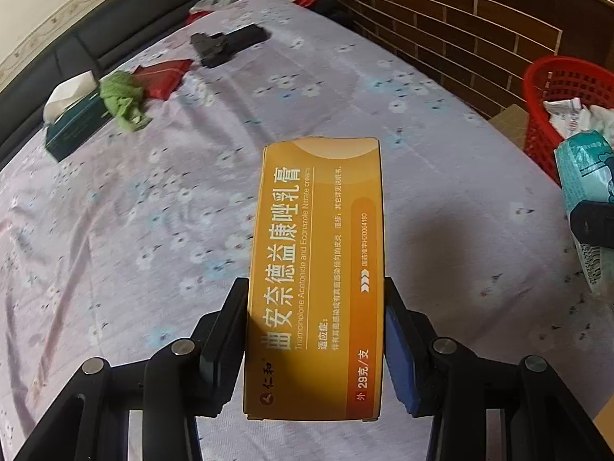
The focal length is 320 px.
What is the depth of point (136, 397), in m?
0.060
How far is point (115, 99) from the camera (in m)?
0.396
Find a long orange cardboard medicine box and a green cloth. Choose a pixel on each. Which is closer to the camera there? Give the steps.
Long orange cardboard medicine box: pixel (317, 269), depth ~ 10.0 cm
Green cloth: pixel (120, 93), depth ~ 39.3 cm
Comparison: 10.0 < 39.3
Closer to the camera: long orange cardboard medicine box
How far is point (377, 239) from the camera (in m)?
0.103
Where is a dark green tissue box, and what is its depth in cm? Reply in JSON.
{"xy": [80, 120], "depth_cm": 40.3}
